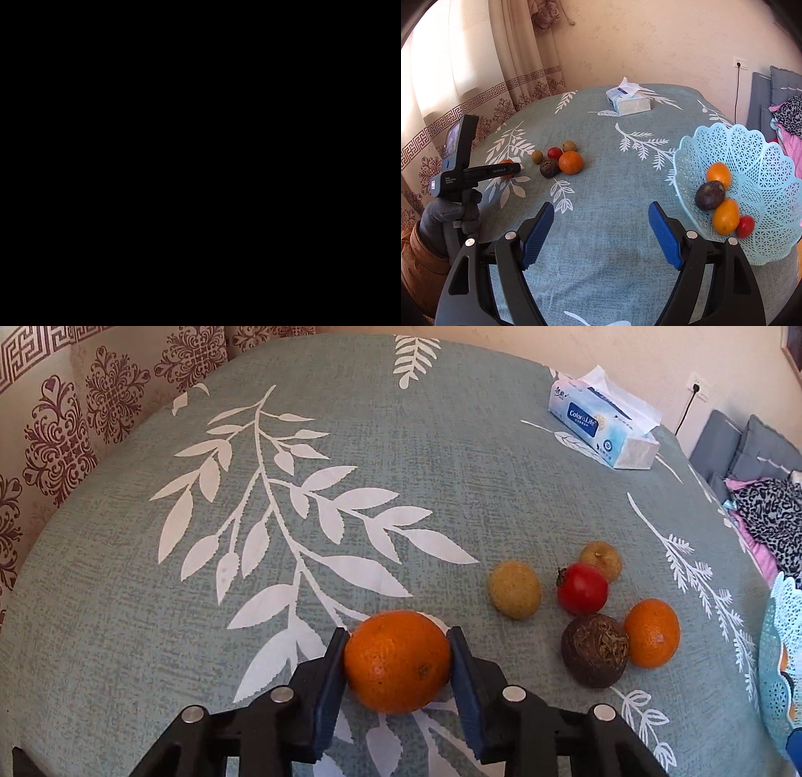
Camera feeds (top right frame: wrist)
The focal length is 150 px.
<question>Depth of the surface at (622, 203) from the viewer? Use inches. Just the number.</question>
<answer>7.6</answer>
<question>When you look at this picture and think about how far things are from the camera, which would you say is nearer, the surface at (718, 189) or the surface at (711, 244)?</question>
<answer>surface at (711, 244)</answer>
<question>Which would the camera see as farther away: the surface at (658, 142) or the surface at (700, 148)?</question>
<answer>surface at (658, 142)</answer>
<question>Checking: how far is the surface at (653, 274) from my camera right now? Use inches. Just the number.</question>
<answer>4.5</answer>
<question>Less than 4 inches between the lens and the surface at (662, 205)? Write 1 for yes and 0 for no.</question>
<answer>0</answer>
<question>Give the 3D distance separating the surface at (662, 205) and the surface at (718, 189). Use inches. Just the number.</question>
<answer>2.9</answer>
